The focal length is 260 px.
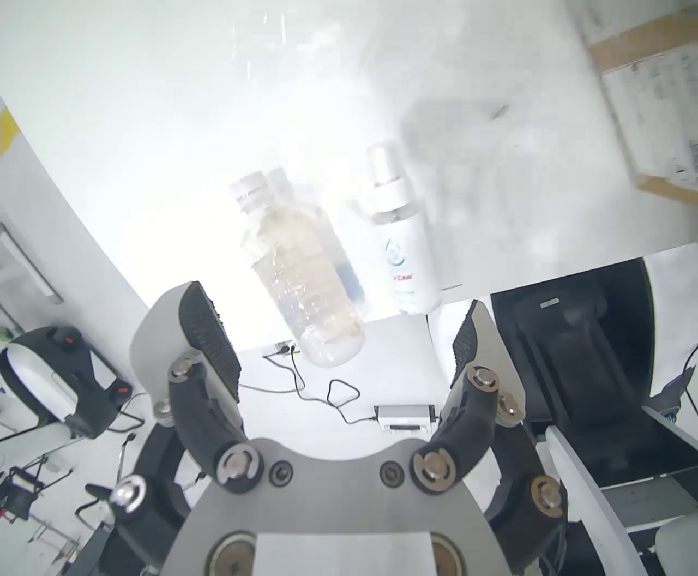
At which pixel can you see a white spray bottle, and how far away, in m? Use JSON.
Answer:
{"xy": [401, 240], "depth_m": 0.200}

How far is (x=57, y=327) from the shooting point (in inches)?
55.15

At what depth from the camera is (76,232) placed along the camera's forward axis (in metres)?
1.06

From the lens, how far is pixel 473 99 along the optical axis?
0.580ft

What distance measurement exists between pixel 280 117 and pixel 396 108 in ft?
0.30

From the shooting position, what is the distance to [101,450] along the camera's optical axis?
203.7 cm

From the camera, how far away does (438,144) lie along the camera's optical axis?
19.5 centimetres

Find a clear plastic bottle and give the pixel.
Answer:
(300,273)

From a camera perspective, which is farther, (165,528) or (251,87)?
(251,87)

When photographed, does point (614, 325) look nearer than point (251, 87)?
No

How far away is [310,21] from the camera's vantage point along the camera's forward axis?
16.9 centimetres

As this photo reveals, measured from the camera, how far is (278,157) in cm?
22.0

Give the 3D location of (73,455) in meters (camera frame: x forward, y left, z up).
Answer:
(2.160, 2.451, -1.512)

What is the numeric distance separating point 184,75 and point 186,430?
26.1cm

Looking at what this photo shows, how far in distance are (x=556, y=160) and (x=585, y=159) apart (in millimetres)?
21

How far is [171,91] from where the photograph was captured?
8.09 inches

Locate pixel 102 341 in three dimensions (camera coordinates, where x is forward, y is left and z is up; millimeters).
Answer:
(1428, 1367, -287)

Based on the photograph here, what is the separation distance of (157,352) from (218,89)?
0.21m

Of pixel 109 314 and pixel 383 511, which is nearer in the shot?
pixel 383 511
